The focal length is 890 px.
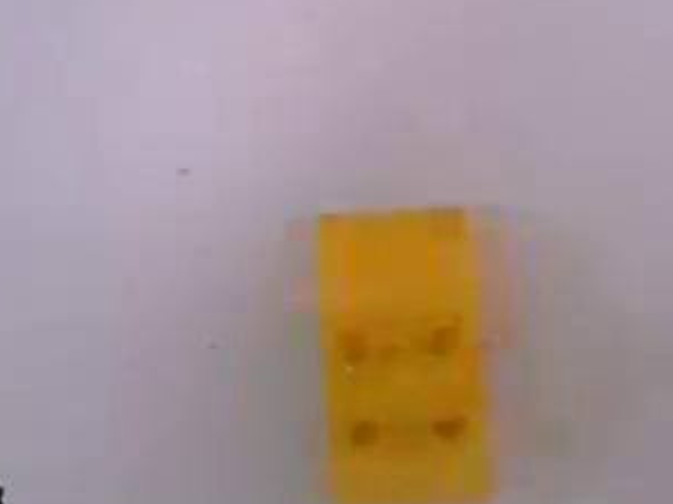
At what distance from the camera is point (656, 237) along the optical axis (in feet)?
0.614

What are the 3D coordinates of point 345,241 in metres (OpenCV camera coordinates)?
(0.002, -0.002, 0.177)

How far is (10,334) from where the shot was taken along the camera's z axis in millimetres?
196

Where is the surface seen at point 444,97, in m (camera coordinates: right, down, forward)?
(0.023, -0.033, 0.185)

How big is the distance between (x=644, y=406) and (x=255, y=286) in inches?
3.51

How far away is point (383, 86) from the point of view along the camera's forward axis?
185mm

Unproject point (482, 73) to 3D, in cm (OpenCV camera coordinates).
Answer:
(3.1, -3.8, 18.4)

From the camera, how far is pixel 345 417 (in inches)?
6.76

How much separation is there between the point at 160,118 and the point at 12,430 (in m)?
0.074

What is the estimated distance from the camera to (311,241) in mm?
190

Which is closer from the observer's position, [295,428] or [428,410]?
[428,410]

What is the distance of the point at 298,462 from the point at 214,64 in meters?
0.087

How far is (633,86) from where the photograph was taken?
183mm

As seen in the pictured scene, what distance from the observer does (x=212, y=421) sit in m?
0.197

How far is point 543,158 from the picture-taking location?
186 millimetres

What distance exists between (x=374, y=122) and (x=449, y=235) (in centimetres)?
3.0

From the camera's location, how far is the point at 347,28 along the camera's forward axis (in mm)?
183

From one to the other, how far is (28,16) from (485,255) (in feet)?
0.353

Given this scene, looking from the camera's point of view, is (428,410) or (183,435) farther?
(183,435)
